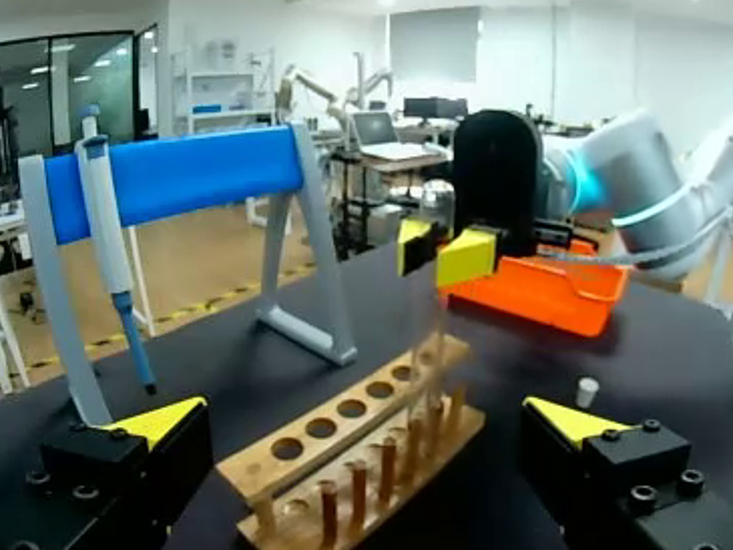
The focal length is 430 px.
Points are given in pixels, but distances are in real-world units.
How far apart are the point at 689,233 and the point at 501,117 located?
27.2 cm

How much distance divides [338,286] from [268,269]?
4.74 inches

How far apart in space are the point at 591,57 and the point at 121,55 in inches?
237.97

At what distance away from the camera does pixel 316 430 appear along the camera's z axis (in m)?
0.288

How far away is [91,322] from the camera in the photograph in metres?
1.987

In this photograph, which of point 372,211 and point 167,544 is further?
point 372,211

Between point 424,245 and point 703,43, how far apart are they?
17.637 ft

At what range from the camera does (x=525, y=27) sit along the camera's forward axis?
15.047ft

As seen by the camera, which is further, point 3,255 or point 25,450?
point 3,255

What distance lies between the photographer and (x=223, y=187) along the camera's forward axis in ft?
1.230

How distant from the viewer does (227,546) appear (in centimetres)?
26.2

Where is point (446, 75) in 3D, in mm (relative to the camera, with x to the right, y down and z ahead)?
(1166, -2860, 5590)

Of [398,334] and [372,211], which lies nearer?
[398,334]

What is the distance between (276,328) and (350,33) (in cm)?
613.1

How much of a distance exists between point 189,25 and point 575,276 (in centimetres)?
491.9

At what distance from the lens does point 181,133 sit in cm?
431.0

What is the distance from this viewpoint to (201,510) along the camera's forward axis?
29.0cm

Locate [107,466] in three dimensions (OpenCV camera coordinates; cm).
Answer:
(-4.8, 3.7, 6.3)

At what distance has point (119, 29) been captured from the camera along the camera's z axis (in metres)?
4.288

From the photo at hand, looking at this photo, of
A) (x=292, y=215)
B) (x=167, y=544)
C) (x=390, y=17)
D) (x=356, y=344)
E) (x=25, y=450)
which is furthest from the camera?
(x=390, y=17)

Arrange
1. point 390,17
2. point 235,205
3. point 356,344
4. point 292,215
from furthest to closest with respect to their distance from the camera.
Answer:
1. point 390,17
2. point 235,205
3. point 292,215
4. point 356,344

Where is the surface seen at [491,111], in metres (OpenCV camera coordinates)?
(0.093, -0.121, 0.293)

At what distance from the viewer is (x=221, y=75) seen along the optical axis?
4250mm
